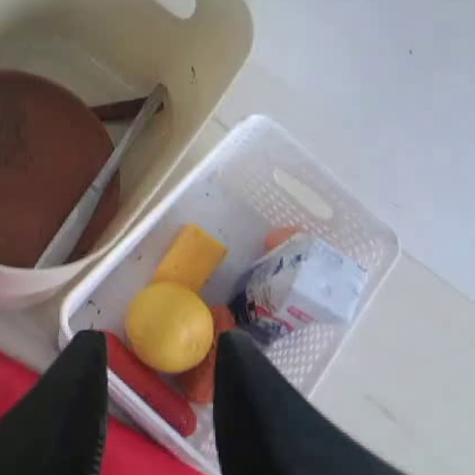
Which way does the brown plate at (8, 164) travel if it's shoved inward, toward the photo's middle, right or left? right
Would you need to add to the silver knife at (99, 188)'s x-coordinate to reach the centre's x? yes
